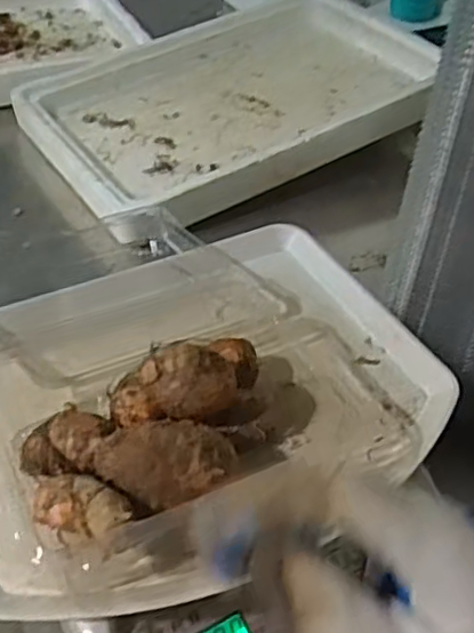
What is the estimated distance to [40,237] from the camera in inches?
28.48

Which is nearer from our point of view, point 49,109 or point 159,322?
point 159,322

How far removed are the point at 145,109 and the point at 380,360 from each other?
53.6cm

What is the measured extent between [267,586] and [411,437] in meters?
0.208

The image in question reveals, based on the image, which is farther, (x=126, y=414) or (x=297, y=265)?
(x=297, y=265)

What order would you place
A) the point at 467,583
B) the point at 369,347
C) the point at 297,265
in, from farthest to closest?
the point at 297,265 > the point at 369,347 > the point at 467,583

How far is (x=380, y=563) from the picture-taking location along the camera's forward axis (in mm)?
220

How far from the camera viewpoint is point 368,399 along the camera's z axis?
1.427 ft

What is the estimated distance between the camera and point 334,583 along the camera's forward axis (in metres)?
0.222

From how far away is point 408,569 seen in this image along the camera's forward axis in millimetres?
220

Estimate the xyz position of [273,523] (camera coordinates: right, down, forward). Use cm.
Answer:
(1.2, 6.7, 23.1)

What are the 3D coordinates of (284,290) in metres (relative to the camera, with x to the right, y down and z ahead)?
(0.034, -0.018, 0.503)

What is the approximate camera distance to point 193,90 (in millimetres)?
906

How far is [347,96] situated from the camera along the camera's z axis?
0.882 meters

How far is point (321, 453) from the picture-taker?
0.403 m

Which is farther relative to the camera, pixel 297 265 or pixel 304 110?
pixel 304 110

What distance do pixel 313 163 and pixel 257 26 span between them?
0.331m

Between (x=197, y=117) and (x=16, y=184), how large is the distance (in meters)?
0.226

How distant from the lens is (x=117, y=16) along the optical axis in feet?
3.536

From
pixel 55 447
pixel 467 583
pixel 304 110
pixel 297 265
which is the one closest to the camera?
pixel 467 583

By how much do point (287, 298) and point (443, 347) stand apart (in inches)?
4.57

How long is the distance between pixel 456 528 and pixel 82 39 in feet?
3.290

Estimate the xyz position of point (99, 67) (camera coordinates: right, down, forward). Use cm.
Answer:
(-17.6, -31.9, 92.7)
